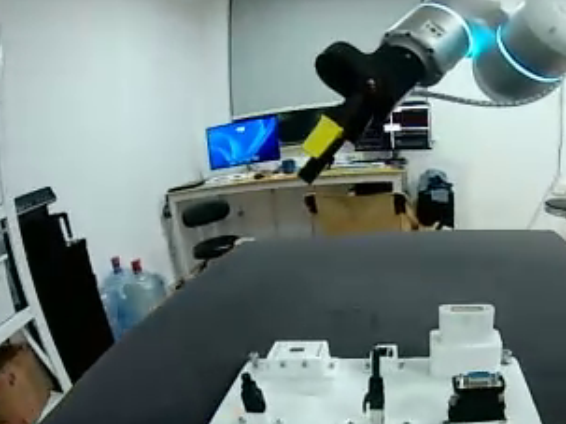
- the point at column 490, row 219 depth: 2.68 m.
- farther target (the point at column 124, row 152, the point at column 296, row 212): The point at column 296, row 212.
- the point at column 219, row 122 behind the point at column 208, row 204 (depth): 0.97 m.
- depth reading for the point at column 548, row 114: 2.38 m.
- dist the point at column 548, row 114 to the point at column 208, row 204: 2.43 m.
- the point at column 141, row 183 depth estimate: 2.60 m.
